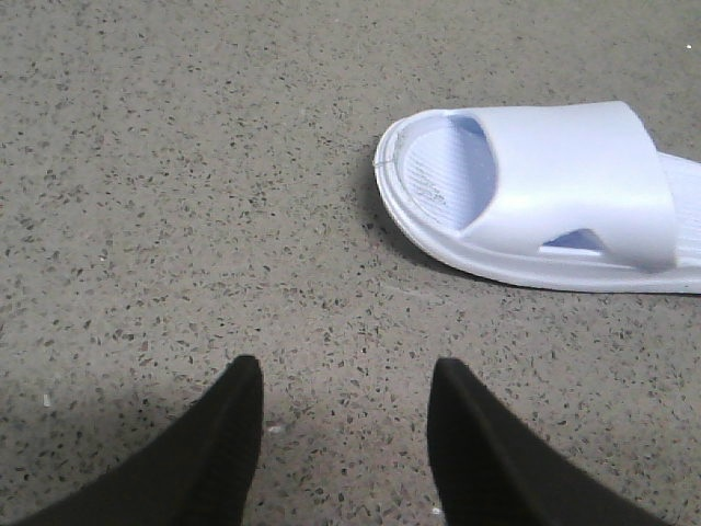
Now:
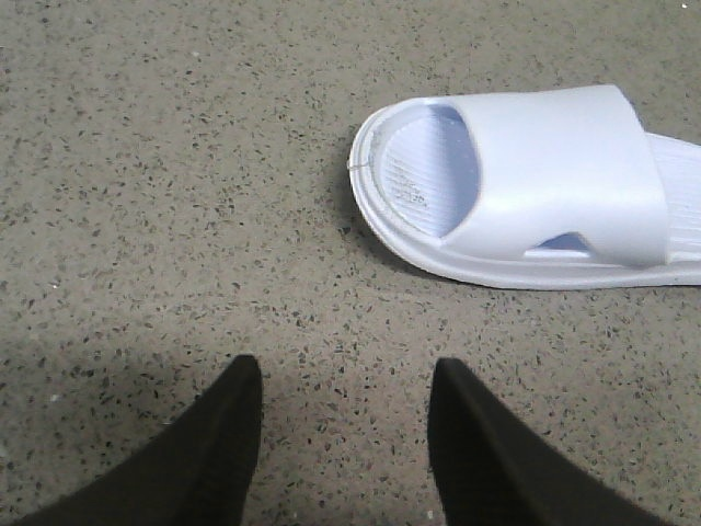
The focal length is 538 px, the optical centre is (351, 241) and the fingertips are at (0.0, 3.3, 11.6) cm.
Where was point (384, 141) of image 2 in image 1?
[407, 144]
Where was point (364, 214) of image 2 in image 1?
[387, 206]
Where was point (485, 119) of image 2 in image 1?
[504, 126]
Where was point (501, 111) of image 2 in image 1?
[516, 120]
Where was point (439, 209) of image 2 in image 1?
[457, 209]
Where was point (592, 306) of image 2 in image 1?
[605, 308]
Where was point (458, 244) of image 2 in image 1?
[476, 237]
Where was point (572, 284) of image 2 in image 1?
[585, 285]
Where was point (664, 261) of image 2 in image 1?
[673, 262]
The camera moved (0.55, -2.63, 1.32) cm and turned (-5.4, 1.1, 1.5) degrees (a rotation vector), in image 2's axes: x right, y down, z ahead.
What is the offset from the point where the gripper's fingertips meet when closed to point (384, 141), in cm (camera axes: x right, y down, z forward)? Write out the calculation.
Match in image 1: (407, 144)
Lens distortion: small
With the camera's turn undone = (407, 144) rotated by (5.4, -1.1, -1.5) degrees = (394, 89)
Shift in y = 89 − 141 = -52 px
Pixels from centre = 89 − 241 = -152 px
Depth = (focal length × move down − pixels from centre × move ahead) / shift = (538 × (-2.63) − (-152) × 1.32) / (-52) = (-1414.94 − (-200.64)) / (-52) = -1214.3 / (-52) = 23.4 cm
Right of the camera = (x − centre x) × depth / focal length = (384 − 351) × 23.4 / 538 = 1.4 cm
Down from the camera = (y − centre y) × depth / focal length = (141 − 241) × 23.4 / 538 = -4.3 cm
Offset = (right, down, depth) − fingertips = (1.4, -4.3, 23.4) − (0.0, 3.3, 11.6) = (1.4, -7.6, 11.8) cm
Between the fingers? no
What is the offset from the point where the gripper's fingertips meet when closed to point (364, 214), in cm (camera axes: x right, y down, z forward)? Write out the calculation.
Match in image 1: (387, 206)
Lens distortion: small
With the camera's turn undone = (387, 206) rotated by (5.4, -1.1, -1.5) degrees = (375, 154)
Shift in y = 154 − 214 = -60 px
Pixels from centre = 154 − 241 = -87 px
Depth = (focal length × move down − pixels from centre × move ahead) / shift = (538 × (-2.63) − (-87) × 1.32) / (-60) = (-1414.94 − (-114.84)) / (-60) = -1300.1 / (-60) = 21.7 cm
Right of the camera = (x − centre x) × depth / focal length = (364 − 351) × 21.7 / 538 = 0.5 cm
Down from the camera = (y − centre y) × depth / focal length = (214 − 241) × 21.7 / 538 = -1.1 cm
Offset = (right, down, depth) − fingertips = (0.5, -1.1, 21.7) − (0.0, 3.3, 11.6) = (0.5, -4.4, 10.1) cm
Between the fingers? no
